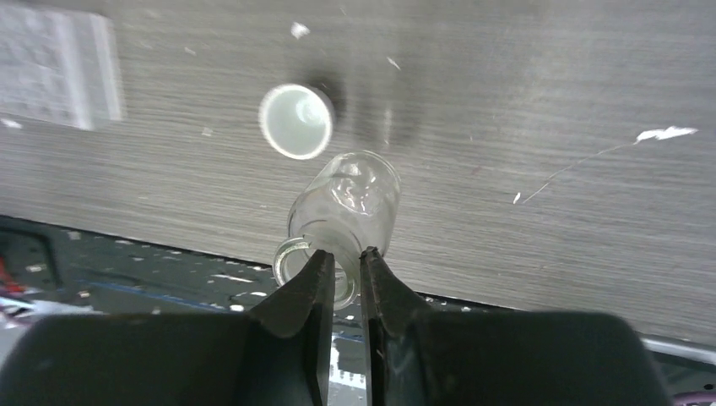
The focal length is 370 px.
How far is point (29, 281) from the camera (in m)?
0.40
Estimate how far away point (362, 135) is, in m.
0.26
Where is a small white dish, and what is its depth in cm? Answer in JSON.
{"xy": [296, 107], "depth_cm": 22.5}
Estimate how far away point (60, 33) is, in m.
0.23
